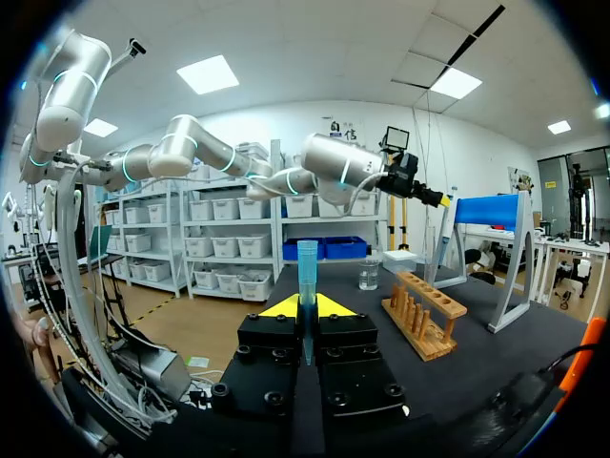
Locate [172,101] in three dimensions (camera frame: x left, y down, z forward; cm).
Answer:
(194.0, -172.8, 198.3)

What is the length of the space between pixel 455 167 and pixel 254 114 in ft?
10.437

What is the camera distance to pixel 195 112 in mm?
2429

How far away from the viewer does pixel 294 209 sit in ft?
6.543

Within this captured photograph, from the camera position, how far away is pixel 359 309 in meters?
0.456

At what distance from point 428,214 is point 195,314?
3.166 m

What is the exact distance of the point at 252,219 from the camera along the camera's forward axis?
6.764 ft

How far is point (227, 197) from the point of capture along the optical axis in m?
2.495

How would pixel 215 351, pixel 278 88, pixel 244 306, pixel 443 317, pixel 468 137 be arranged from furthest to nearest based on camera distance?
pixel 468 137 > pixel 278 88 > pixel 244 306 > pixel 215 351 > pixel 443 317

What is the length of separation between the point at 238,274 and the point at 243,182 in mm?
1049

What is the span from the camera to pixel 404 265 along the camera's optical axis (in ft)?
2.279

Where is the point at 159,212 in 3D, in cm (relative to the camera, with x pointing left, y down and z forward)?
(188.9, -13.4, 203.1)

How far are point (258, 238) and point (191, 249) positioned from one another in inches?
34.85

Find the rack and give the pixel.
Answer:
[429,315]

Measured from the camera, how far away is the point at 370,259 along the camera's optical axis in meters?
1.980

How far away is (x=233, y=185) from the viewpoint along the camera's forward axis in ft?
6.719

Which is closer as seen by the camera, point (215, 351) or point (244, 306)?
point (215, 351)

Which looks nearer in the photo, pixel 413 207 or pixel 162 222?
pixel 162 222
